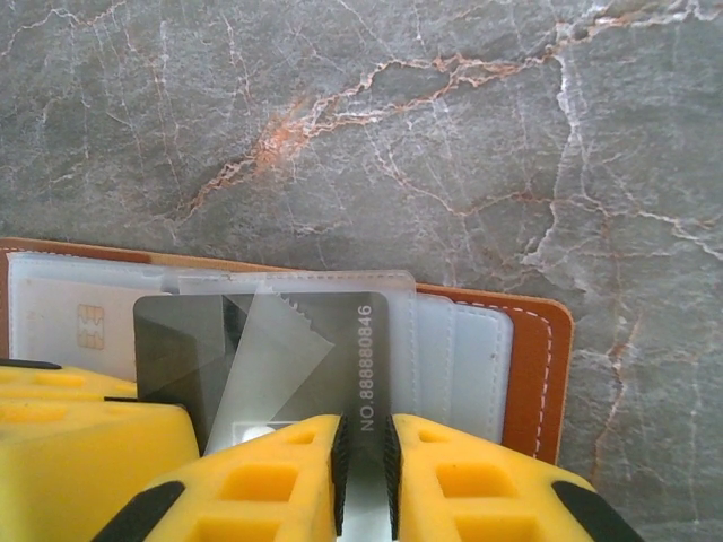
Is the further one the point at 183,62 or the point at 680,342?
the point at 183,62

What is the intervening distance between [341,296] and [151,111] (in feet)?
0.243

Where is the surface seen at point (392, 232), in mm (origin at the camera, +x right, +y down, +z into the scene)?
(6, -8, 96)

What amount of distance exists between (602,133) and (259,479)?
8.6cm

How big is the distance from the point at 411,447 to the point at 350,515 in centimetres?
3.3

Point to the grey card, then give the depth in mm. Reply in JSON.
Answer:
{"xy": [295, 351], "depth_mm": 94}

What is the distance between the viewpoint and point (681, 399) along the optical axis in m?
0.080

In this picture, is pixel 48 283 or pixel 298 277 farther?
pixel 48 283

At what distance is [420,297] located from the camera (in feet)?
0.298

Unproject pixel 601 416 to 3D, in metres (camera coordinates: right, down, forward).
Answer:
(0.046, 0.029, 0.085)

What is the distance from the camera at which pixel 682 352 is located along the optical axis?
0.080m

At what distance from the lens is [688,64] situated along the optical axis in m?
0.076

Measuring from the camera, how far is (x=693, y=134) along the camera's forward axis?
7.6cm

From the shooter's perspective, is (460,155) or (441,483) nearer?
(441,483)

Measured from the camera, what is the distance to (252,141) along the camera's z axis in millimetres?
106

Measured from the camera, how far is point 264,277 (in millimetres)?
99

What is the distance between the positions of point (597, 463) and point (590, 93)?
7.1 centimetres

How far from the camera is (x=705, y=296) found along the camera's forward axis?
0.078 meters
